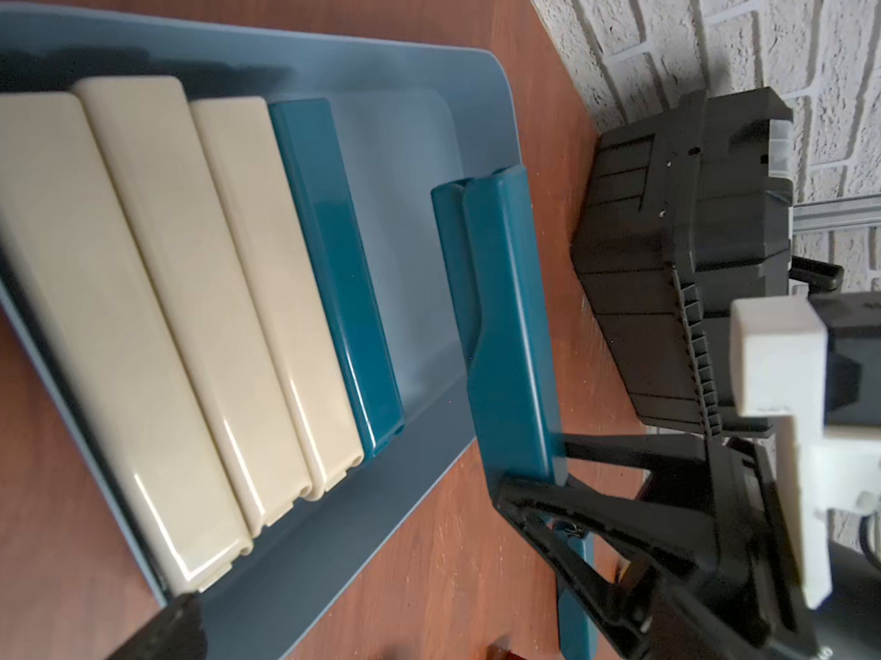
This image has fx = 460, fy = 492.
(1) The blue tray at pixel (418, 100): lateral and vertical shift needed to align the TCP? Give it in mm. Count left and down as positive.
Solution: 10, -85
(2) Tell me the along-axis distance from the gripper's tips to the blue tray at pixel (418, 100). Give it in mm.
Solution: 248
